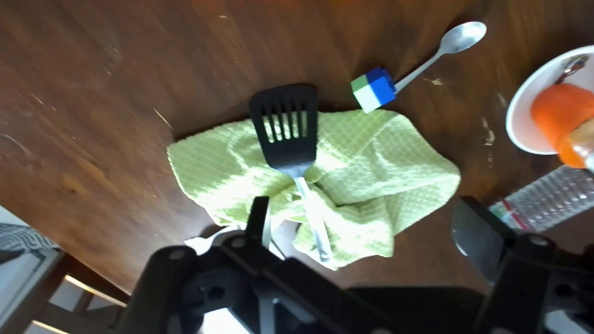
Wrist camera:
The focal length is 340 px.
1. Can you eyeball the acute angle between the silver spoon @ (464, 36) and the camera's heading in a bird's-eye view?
42°
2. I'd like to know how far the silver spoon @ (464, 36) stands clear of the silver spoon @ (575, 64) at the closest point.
11 cm
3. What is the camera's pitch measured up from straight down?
37°
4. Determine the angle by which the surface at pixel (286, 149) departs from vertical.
66°
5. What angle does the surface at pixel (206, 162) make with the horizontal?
26°
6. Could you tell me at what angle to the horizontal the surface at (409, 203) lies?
3°
